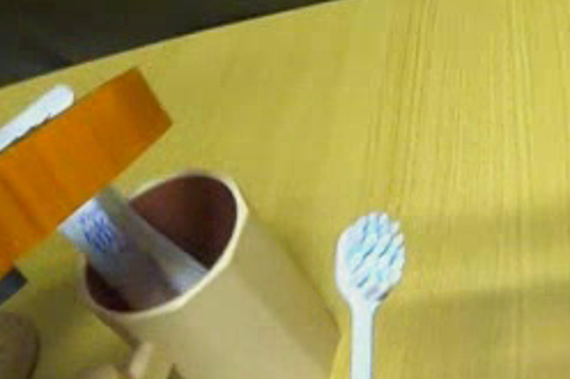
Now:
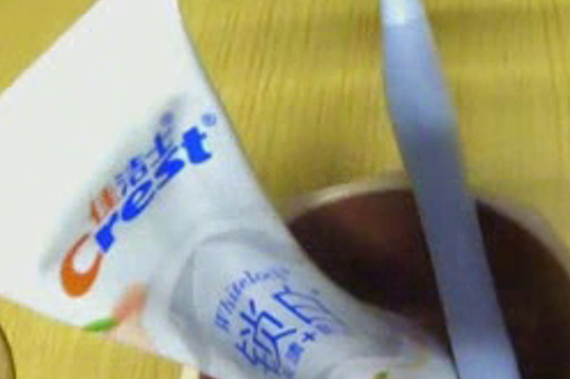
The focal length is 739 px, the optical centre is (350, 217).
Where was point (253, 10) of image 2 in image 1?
[205, 143]
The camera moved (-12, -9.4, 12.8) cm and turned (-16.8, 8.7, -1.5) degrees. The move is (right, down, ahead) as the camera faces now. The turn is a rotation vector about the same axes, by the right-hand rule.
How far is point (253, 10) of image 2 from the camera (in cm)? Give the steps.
Match in image 1: (205, 143)
Lens distortion: too large to triangulate
Estimated depth ≈ 29.2 cm
